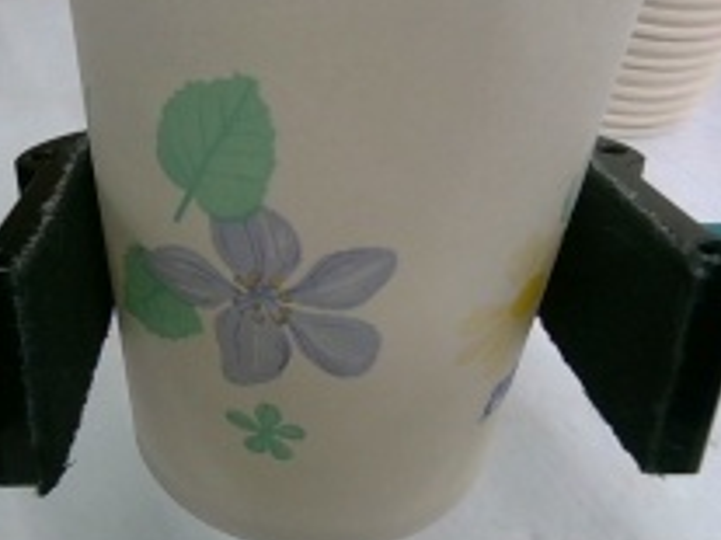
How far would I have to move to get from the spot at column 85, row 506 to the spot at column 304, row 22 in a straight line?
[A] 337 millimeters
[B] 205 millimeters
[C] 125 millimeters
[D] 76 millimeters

C

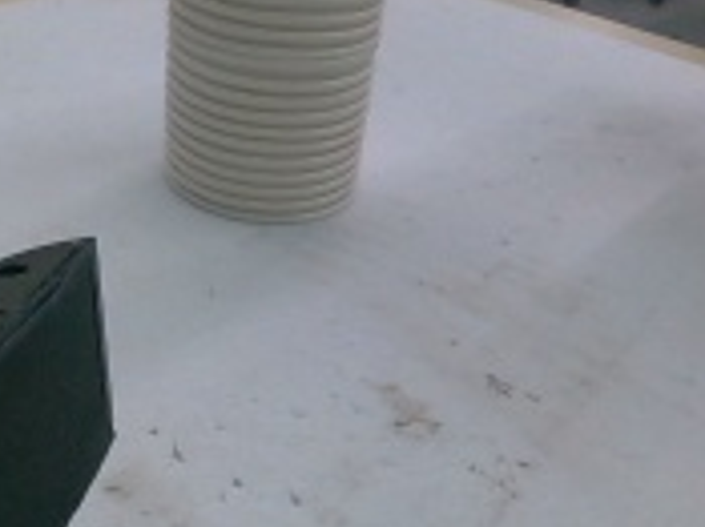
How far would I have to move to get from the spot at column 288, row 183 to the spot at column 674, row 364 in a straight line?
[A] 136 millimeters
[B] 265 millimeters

A

